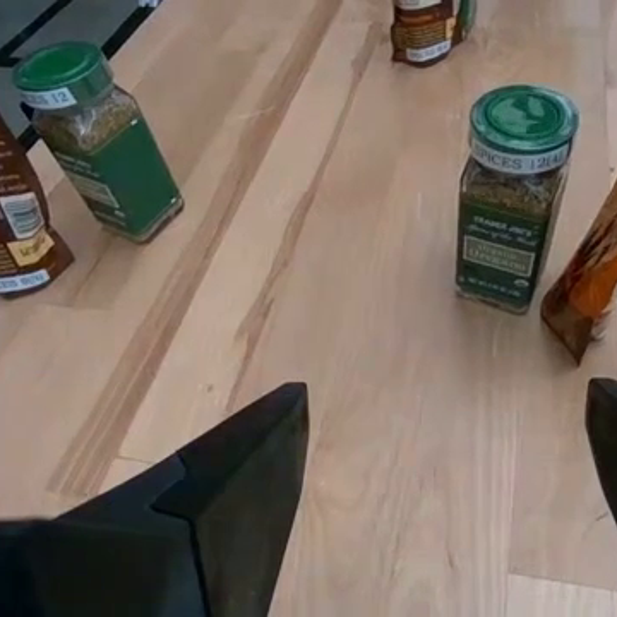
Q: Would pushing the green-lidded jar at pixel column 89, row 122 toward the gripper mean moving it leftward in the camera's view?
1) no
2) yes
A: 1) no
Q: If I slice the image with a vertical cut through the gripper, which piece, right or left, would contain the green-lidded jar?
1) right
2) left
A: 2) left
